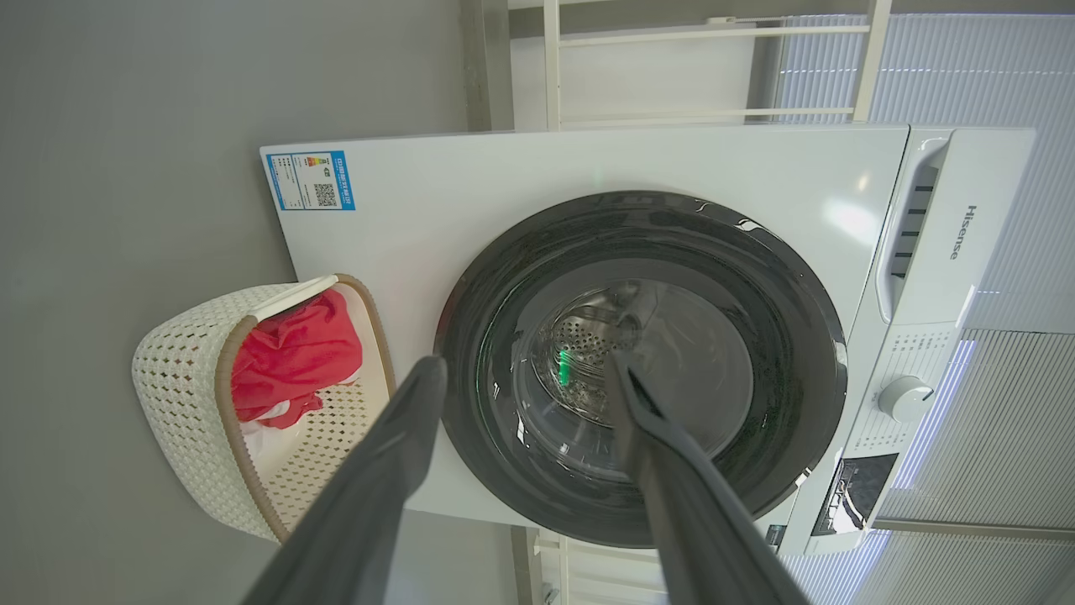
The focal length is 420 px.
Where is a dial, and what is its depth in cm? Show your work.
Pixel: (905, 397)
Edge pixels: (892, 417), (918, 379)
Size in the image = √((918 - 892)² + (417 - 379)²) = 46 px
Physical size ≈ 5.0 cm
Distance = focal length · physical size / size in the image = 420 · 5.0 / 46 = 45.7 cm
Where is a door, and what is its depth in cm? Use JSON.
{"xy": [790, 336], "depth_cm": 40.7}
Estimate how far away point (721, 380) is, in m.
0.487
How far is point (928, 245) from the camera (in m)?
0.370
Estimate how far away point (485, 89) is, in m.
0.876
